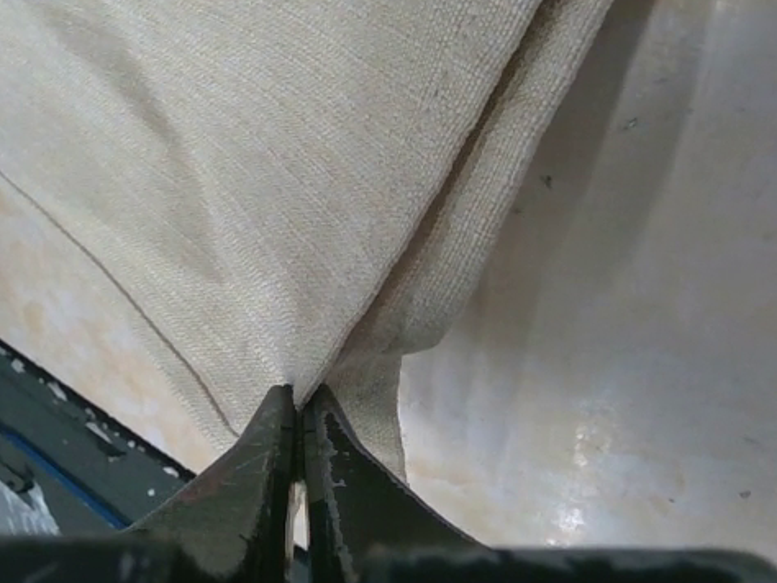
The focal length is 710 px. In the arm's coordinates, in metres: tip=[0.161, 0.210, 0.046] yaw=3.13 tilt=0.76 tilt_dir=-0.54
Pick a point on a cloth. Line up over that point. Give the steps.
Cloth: pixel (246, 81)
Where the gripper would land: (344, 365)
Error right in the picture ≈ -0.045 m
Error up in the picture ≈ 0.053 m
Picture right, in the arm's axes = (cos(yaw), sin(yaw)) = (cos(3.13), sin(3.13)) = (-1.000, 0.012)
Picture up, in the arm's axes = (-sin(yaw), cos(yaw)) = (-0.012, -1.000)
Move = error right × picture right + error up × picture up = -0.045 × (-1.000, 0.012) + 0.053 × (-0.012, -1.000) = (0.044, -0.054) m
Goal = tip + move = (0.161, 0.210) + (0.044, -0.054) = (0.205, 0.156) m
Distance to move = √(0.044² + (-0.054)²) = 0.070 m
Lined up to begin with (within 0.02 m)? 0.070 ≥ 0.02, so no
